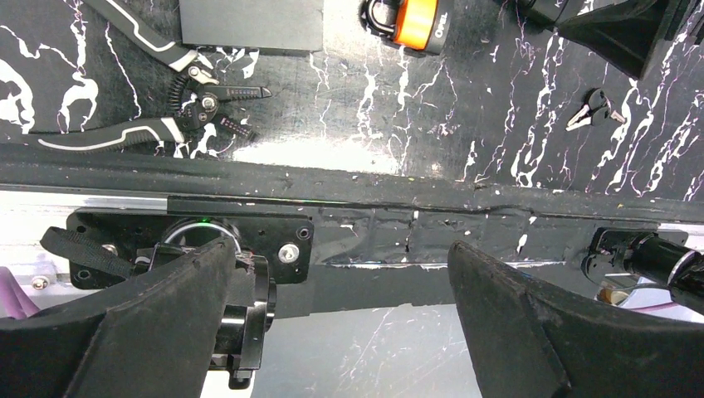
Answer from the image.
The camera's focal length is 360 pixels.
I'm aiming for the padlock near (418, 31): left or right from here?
right

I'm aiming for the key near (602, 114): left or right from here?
right

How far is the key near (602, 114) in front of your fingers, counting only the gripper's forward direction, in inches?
10.4

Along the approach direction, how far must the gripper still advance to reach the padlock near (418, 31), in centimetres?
21.8

